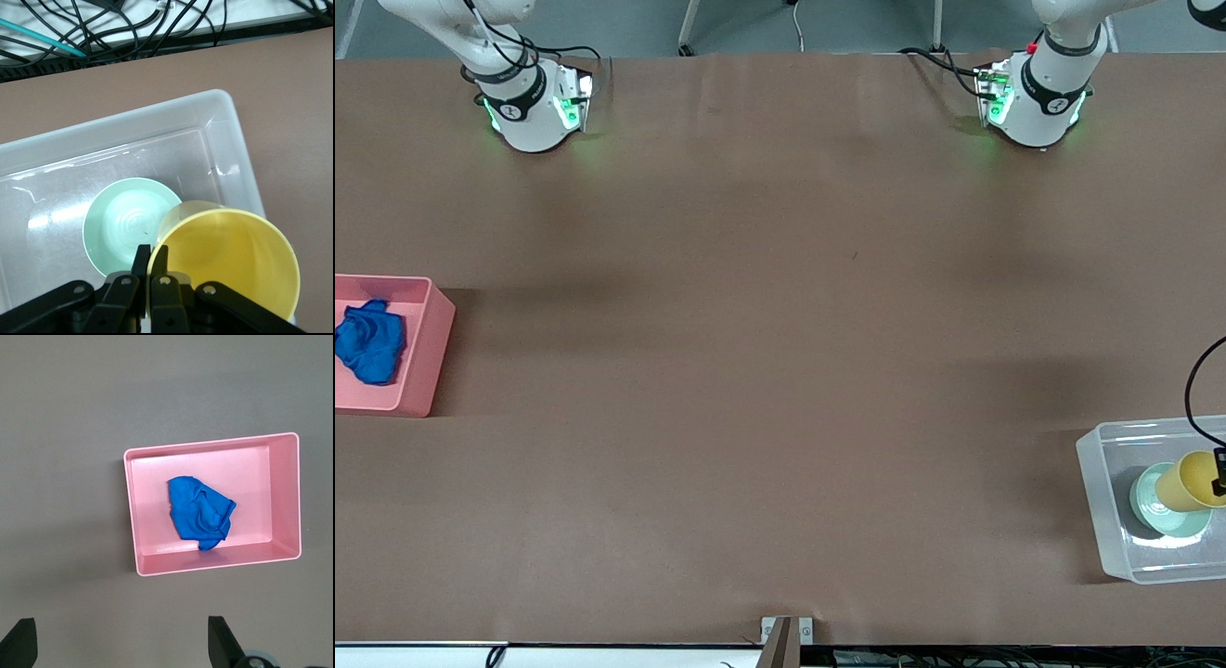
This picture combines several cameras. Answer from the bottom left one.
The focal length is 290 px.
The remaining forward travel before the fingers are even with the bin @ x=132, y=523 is 40 centimetres.
